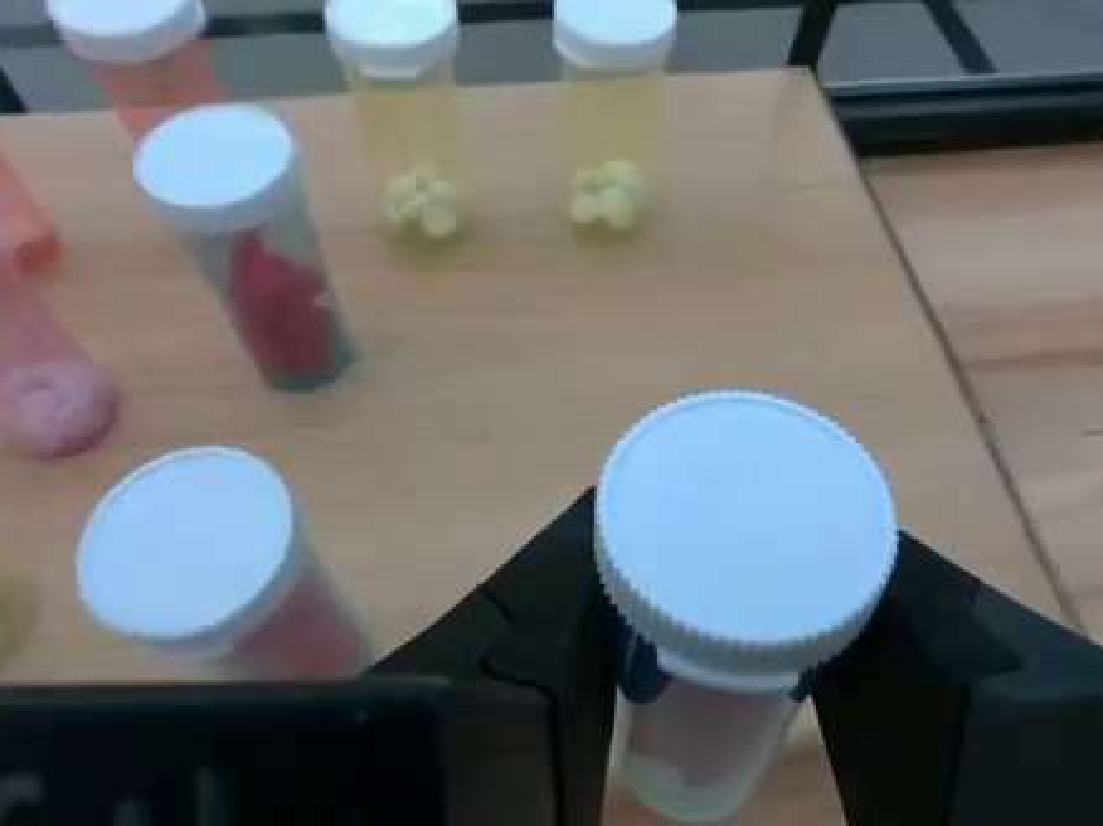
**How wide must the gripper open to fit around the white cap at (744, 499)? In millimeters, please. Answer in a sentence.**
The white cap at (744, 499) has a width of 27 millimeters.

